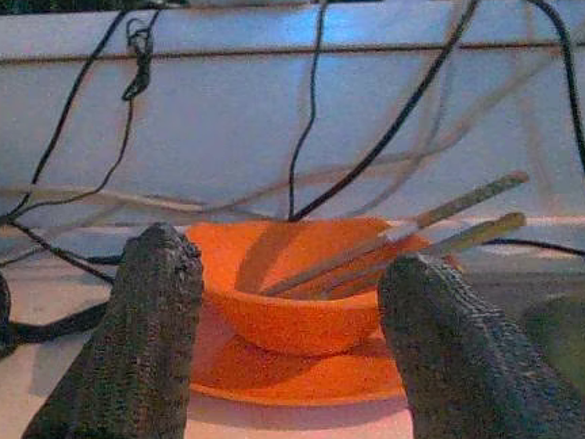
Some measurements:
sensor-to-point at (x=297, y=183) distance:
50cm
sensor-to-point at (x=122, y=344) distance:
7cm
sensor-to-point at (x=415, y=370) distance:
9cm
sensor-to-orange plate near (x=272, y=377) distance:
31cm
